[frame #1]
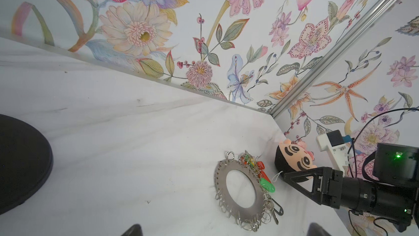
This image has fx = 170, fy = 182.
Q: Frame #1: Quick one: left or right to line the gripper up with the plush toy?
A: right
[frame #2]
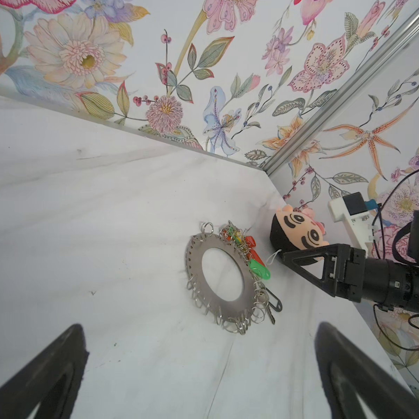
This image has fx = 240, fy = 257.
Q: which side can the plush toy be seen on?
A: right
